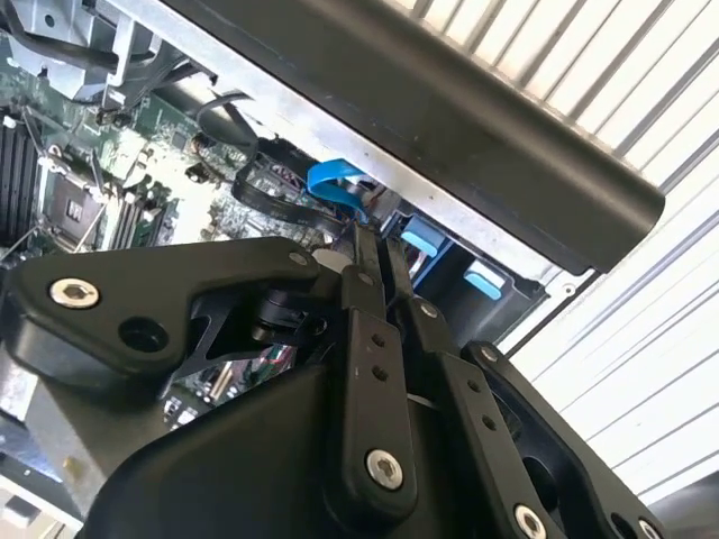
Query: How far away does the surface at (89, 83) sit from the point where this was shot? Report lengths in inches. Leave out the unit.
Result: 10.3
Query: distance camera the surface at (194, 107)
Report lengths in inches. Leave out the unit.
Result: 13.5
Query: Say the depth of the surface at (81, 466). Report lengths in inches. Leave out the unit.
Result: 2.4
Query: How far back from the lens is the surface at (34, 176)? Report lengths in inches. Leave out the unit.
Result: 15.9
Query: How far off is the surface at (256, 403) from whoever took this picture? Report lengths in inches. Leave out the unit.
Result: 2.9
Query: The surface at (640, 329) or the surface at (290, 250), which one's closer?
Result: surface at (290, 250)
